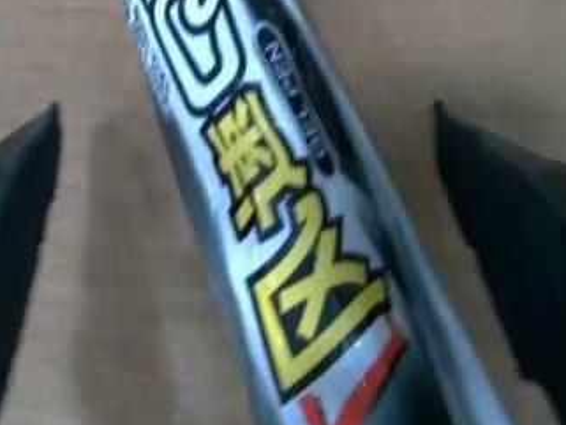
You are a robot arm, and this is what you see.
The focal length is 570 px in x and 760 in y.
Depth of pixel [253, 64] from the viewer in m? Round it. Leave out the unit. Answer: 0.11
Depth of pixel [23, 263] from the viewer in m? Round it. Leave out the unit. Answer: 0.10
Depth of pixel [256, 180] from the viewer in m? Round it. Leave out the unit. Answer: 0.11
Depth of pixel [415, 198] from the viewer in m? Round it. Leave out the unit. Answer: 0.13
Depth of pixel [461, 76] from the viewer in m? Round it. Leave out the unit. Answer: 0.14
